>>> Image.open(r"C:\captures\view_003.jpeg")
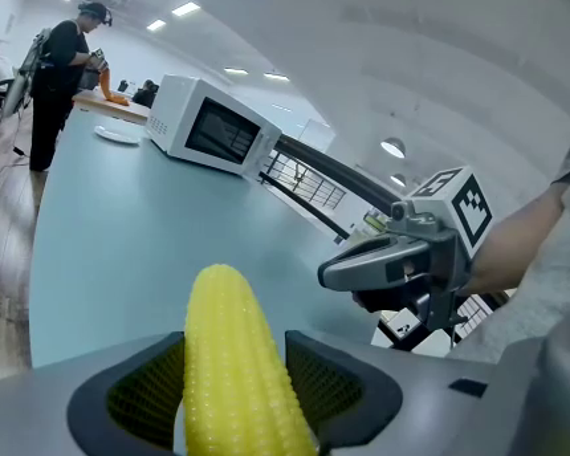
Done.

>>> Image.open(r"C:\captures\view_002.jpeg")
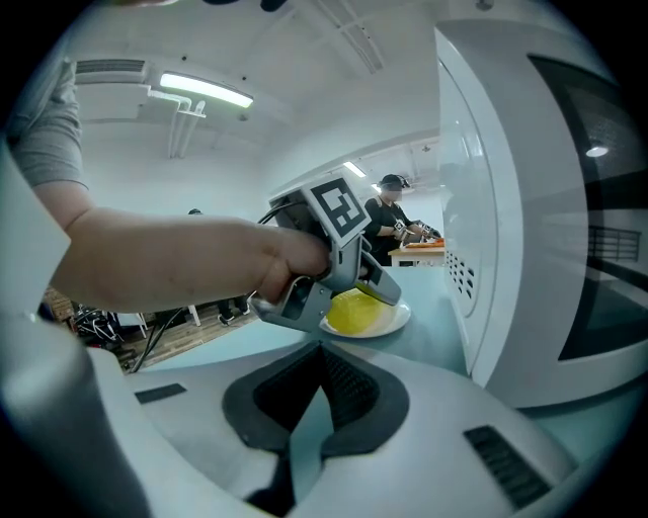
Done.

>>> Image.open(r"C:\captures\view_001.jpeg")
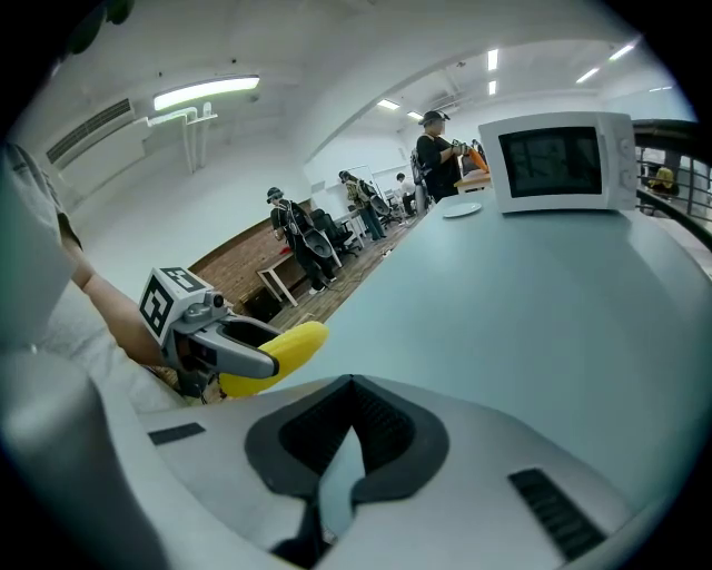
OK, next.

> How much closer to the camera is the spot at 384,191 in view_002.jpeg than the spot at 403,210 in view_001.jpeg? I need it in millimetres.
2757 mm
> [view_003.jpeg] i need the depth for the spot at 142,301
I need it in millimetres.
151 mm
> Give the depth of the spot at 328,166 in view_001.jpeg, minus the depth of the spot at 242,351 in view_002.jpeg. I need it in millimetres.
3125 mm
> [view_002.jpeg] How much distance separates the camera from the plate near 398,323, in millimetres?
200 mm
